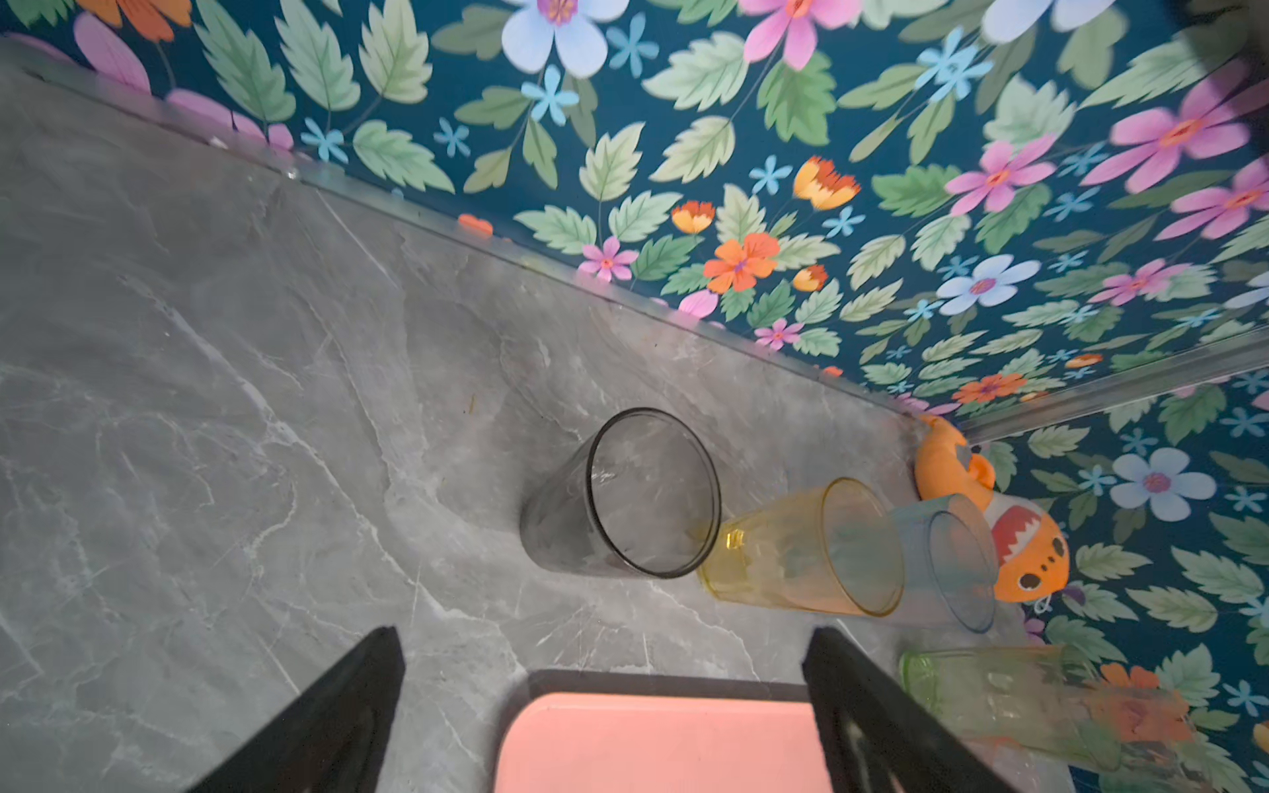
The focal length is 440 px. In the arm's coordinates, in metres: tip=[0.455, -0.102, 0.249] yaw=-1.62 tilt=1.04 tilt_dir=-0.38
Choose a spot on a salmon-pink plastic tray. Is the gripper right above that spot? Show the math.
Salmon-pink plastic tray: pixel (583, 741)
Going straight down, the gripper lands at: (432, 652)
Gap right in the image ≈ 0.105 m
Gap up in the image ≈ -0.049 m
Image right, in the arm's axes = (cos(yaw), sin(yaw)) = (cos(-1.62), sin(-1.62)) = (-0.049, -0.999)
Image up, in the arm's axes = (-sin(yaw), cos(yaw)) = (0.999, -0.049)
Move = gap right · image right + gap up · image up = 0.105 · (-0.049, -0.999) + (-0.049) · (0.999, -0.049) = (-0.054, -0.102) m
Goal = tip + move = (0.455, -0.102) + (-0.054, -0.102) = (0.401, -0.204) m
Length of the move = √((-0.054)² + (-0.102)²) = 0.115 m
Lined up (within 0.02 m)? 0.115 ≥ 0.02, so no
